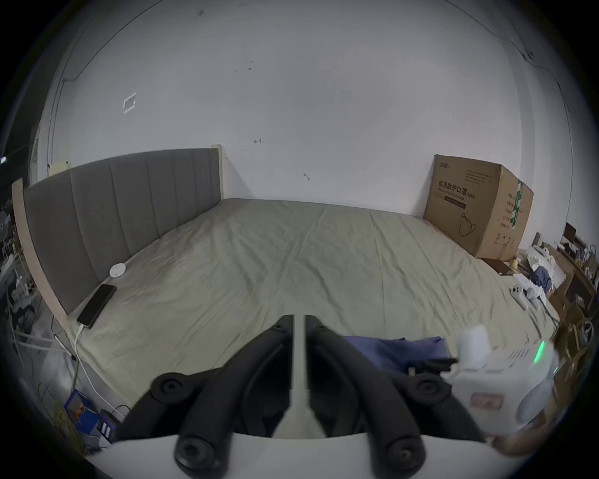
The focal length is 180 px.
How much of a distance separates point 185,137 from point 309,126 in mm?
916

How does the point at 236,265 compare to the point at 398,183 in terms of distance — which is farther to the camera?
the point at 398,183

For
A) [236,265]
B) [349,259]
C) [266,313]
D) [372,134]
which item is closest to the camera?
[266,313]

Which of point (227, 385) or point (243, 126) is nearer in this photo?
point (227, 385)

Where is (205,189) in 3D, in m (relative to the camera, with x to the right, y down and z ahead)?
(-0.542, -0.291, 0.902)

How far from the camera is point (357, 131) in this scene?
3.115ft

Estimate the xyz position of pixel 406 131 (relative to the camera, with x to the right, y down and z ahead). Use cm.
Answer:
(71.0, -72.9, 90.2)

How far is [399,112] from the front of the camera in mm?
847

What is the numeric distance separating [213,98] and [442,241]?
166.9 centimetres

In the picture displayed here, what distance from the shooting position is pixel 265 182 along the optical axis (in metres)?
1.136

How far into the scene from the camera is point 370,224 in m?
0.834

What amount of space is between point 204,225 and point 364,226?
2.379 ft

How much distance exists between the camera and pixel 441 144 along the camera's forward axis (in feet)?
2.924

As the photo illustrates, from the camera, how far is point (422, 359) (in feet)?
0.691

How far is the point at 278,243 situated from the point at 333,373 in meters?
0.542

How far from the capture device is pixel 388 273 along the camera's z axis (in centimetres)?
47.1

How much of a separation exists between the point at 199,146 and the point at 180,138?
0.201 meters

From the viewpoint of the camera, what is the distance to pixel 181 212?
71.0 cm

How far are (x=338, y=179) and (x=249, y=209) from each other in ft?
1.963

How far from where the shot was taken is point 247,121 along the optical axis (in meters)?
0.957

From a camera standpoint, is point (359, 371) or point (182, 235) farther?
point (182, 235)

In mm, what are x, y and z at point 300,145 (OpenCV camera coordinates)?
(7, -599, 1019)

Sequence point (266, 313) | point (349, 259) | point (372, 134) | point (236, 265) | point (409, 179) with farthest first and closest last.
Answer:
1. point (409, 179)
2. point (372, 134)
3. point (349, 259)
4. point (236, 265)
5. point (266, 313)
